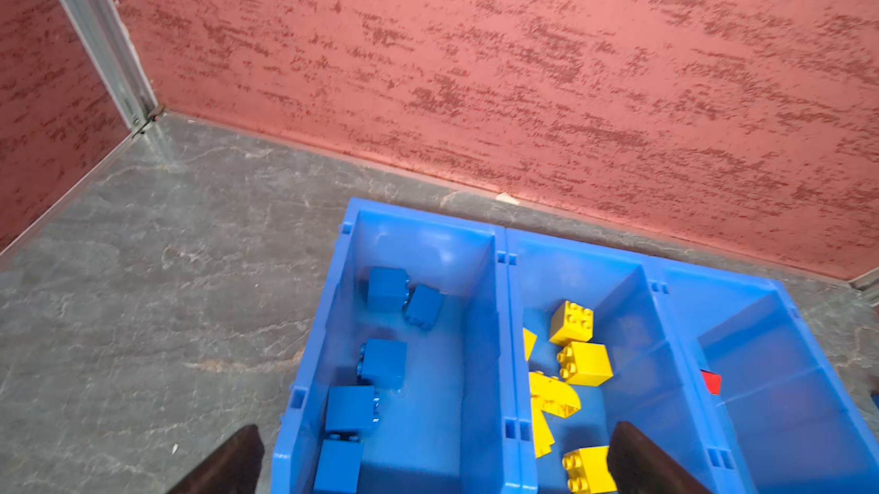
From the camera's view, is the claim 'the blue lego at pixel [384, 354] is not left of the yellow brick at pixel [572, 317]' mistaken? yes
If a card slides sideways across the lens and the blue lego at pixel [384, 354] is still visible after the yellow brick at pixel [572, 317] is hidden, which side did the card come from, left or right? right
